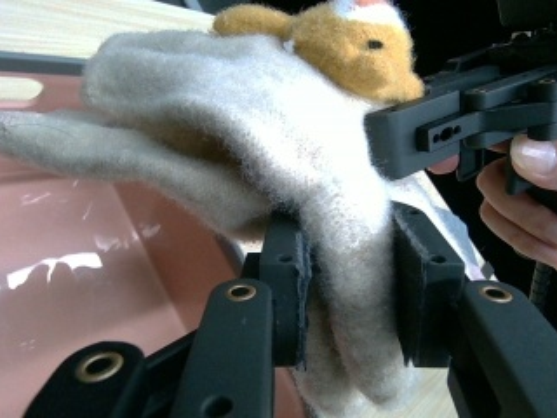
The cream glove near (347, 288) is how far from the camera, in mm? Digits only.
80
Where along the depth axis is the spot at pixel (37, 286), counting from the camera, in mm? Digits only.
246
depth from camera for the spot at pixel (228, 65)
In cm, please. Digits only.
9.2
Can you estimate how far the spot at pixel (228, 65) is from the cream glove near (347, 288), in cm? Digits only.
5.9
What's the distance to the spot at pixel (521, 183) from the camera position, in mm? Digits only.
146
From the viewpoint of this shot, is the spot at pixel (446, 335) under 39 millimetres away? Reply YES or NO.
NO
